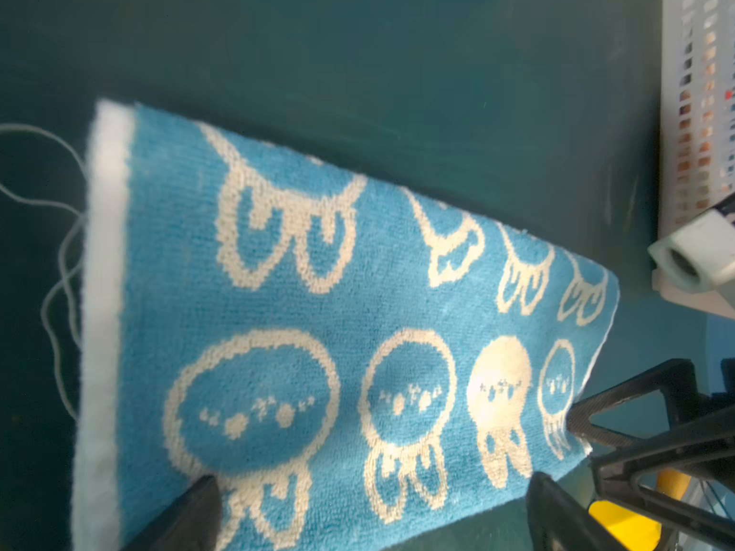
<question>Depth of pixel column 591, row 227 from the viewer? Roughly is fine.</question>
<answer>Looks like 22 cm.</answer>
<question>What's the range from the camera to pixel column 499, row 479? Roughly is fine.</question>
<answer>Around 16 cm.</answer>
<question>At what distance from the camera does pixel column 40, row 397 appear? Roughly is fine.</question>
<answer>About 8 cm from the camera.</answer>
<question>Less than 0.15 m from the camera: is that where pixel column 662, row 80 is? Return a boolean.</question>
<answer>false</answer>
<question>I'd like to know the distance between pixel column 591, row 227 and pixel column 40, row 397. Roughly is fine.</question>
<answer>Roughly 28 cm in a straight line.</answer>
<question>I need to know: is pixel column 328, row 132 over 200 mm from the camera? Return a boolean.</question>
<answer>false</answer>
